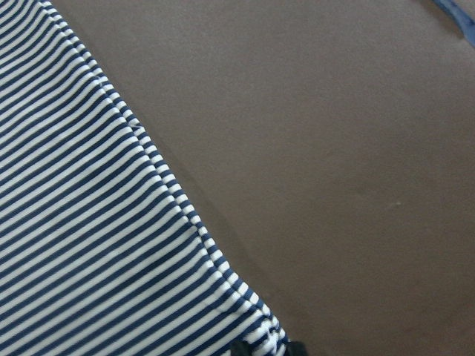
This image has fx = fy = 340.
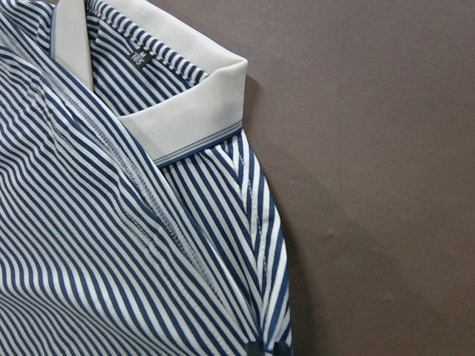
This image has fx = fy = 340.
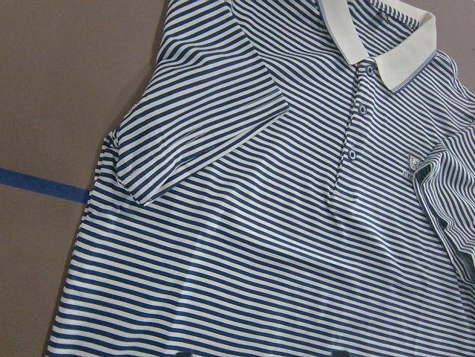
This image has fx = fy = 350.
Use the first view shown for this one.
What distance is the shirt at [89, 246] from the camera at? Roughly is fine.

17 cm

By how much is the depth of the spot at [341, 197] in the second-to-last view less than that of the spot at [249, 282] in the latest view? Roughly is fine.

11 cm

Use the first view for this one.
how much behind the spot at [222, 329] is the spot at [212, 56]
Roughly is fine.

3 cm

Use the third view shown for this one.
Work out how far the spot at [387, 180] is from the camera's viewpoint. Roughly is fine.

37 cm

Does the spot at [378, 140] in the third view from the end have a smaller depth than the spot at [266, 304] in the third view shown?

yes

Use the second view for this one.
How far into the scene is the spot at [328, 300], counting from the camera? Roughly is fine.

18 cm

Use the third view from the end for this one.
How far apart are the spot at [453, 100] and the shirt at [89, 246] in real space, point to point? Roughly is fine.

19 cm

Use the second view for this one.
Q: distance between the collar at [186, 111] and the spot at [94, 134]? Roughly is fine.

7 cm

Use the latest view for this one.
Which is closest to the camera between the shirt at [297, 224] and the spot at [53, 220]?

the spot at [53, 220]

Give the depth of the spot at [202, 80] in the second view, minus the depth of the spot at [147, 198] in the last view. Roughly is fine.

-4 cm

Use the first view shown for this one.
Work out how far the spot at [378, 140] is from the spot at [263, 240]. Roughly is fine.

8 cm

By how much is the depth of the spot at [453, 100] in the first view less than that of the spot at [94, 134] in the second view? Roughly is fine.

6 cm

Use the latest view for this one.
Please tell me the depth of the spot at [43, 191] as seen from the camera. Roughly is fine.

24 cm

